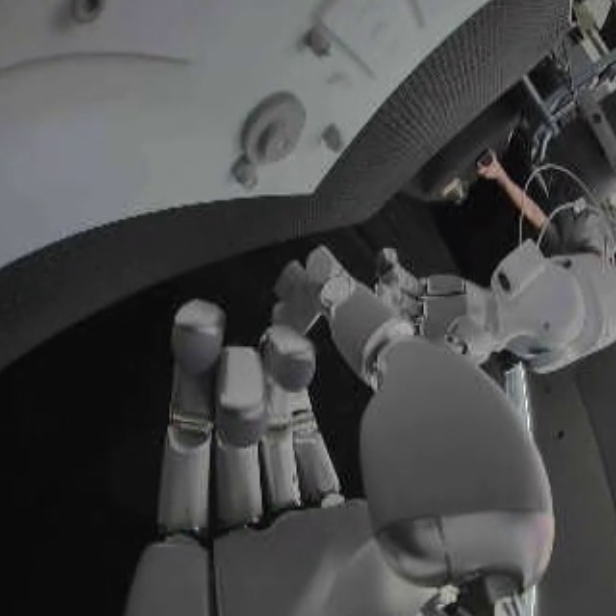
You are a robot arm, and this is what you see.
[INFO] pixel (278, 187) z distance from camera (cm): 31.4
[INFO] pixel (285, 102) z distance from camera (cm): 19.9
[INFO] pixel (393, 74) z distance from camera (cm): 24.1
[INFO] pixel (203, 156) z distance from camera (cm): 19.6
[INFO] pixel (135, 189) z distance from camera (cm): 16.9
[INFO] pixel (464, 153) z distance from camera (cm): 110.8
